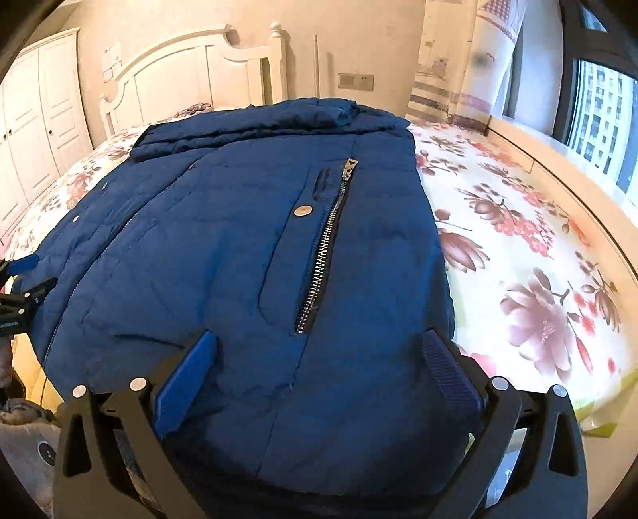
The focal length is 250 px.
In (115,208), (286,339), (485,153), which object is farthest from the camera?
(485,153)

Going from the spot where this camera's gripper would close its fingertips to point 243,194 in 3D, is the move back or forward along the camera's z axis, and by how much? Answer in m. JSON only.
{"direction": "forward", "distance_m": 0.048}

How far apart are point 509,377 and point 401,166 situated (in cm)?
19.3

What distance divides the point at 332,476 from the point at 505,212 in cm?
26.7

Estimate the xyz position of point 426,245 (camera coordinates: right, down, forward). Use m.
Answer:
(0.062, -0.011, 0.136)

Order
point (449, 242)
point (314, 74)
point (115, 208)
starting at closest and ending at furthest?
point (449, 242)
point (115, 208)
point (314, 74)

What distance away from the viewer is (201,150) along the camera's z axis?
295 mm

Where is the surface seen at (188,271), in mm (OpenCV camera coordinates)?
(-75, 4, 124)

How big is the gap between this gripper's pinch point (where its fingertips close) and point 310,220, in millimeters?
69

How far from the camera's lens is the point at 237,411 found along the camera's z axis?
85 mm

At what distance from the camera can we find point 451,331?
0.11 meters

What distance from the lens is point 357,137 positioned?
0.27 m

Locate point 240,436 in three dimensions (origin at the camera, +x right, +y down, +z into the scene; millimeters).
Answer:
(-33, 70, 78)

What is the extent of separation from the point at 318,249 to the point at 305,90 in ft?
4.07

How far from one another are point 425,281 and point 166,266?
147mm

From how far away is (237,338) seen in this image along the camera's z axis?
103 millimetres

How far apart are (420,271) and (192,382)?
0.12 metres

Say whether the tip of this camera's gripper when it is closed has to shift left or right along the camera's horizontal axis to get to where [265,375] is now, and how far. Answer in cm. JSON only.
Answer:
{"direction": "left", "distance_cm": 2.4}

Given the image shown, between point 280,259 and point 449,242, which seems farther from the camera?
point 449,242

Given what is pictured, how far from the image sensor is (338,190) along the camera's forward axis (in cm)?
18.0

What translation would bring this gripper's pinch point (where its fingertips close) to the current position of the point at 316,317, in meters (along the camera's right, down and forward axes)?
(-0.003, -0.012, -0.019)

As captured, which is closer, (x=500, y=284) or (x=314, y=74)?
(x=500, y=284)

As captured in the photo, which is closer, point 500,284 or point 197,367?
point 197,367

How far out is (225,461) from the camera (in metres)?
0.07

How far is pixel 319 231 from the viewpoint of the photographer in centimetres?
14.8

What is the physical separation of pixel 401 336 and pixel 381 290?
1.00 inches

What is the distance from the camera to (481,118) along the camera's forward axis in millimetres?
425
